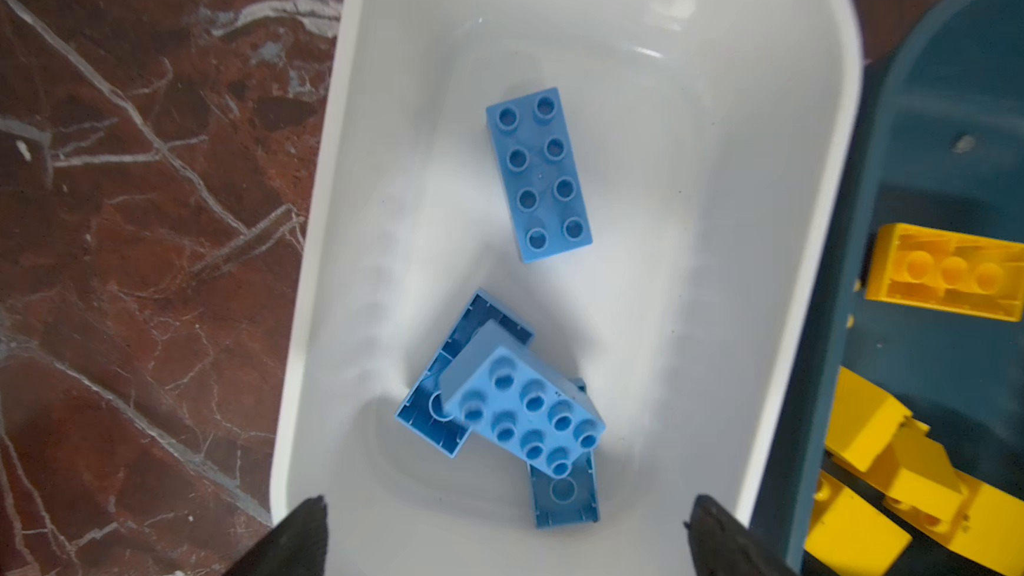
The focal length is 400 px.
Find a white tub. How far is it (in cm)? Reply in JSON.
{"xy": [699, 48], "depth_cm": 16.7}
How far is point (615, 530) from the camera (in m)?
0.182
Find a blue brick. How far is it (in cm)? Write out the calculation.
Position in the image: (526, 124)
Endpoints: (504, 184), (575, 166)
Size in pixels = sqrt((575 - 504)^2 + (184 - 166)^2) = 73 px
Physical size: about 3.1 cm
Distance from the camera = focal length * physical size / size in pixels = 400 * 3.1 / 73 = 17.0 cm
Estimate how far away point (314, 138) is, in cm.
18.7
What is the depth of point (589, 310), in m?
0.194
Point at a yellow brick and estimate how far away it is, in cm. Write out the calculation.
Position in the image: (856, 541)
Endpoints: (824, 563), (868, 503)
Size in pixels = sqrt((868 - 824)^2 + (563 - 503)^2) = 74 px
Physical size: about 3.1 cm
Distance from the camera = focal length * physical size / size in pixels = 400 * 3.1 / 74 = 16.8 cm
